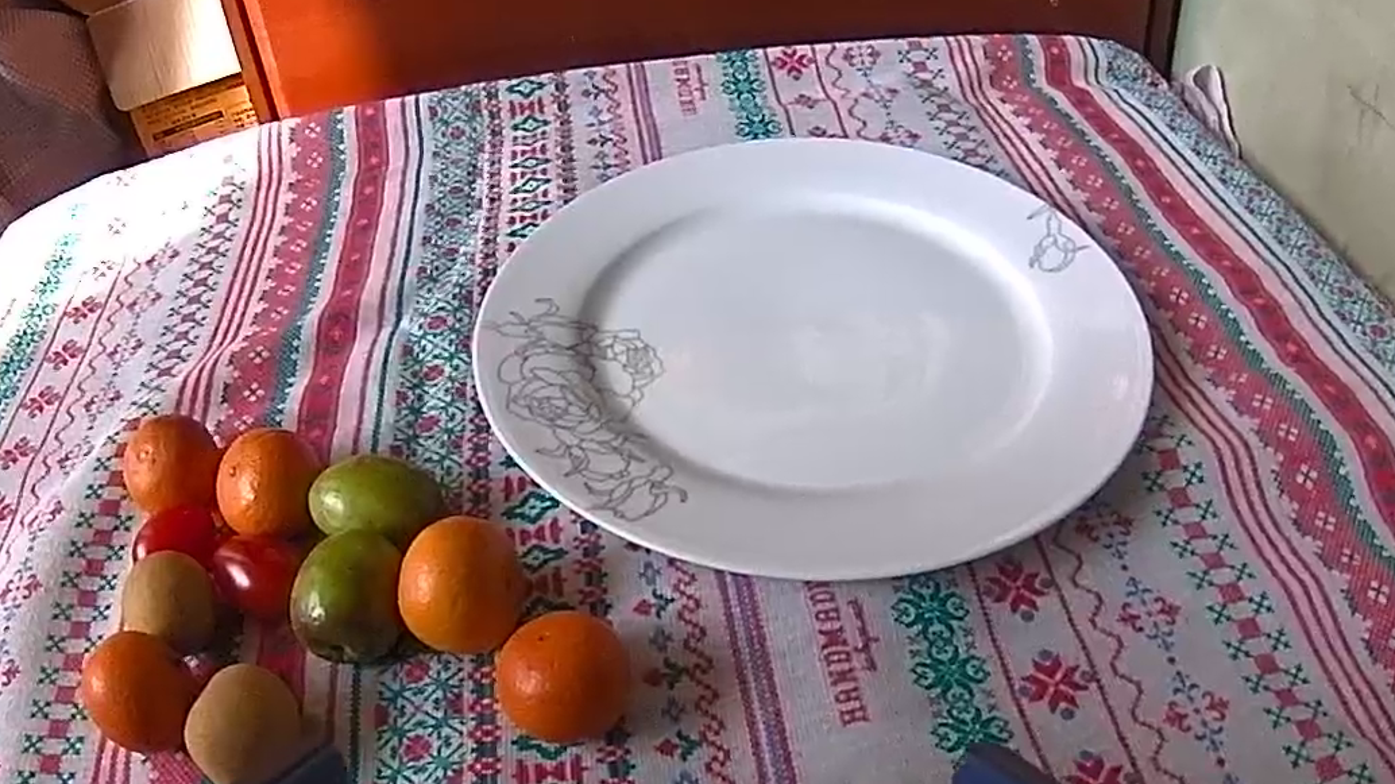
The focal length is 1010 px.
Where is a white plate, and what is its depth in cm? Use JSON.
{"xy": [811, 359], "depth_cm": 29.6}
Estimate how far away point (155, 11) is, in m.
0.50
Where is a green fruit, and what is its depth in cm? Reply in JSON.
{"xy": [346, 578], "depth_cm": 23.3}
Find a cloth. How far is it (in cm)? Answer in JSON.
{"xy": [1328, 603], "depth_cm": 22.0}
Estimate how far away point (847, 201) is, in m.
0.34
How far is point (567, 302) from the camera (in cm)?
31.6
